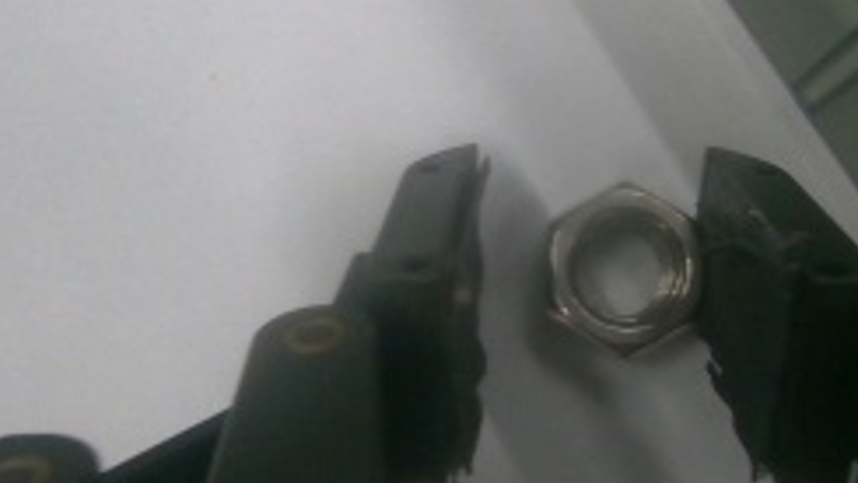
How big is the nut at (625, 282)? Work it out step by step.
Real span ≈ 2.3 cm
Edges: (625, 187), (625, 355)
Span in pixels = 355 - 187 = 168 px
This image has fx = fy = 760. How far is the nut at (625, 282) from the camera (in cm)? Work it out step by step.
Distance from the camera = focal length × real span / span in pixels = 760 × 2.3 / 168 = 10.4 cm
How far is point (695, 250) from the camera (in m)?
0.092
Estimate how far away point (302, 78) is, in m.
0.116
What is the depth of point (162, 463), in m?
0.063
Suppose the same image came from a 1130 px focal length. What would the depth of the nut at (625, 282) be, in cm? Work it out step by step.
Distance from the camera = focal length × real span / span in pixels = 1130 × 2.3 / 168 = 15.5 cm
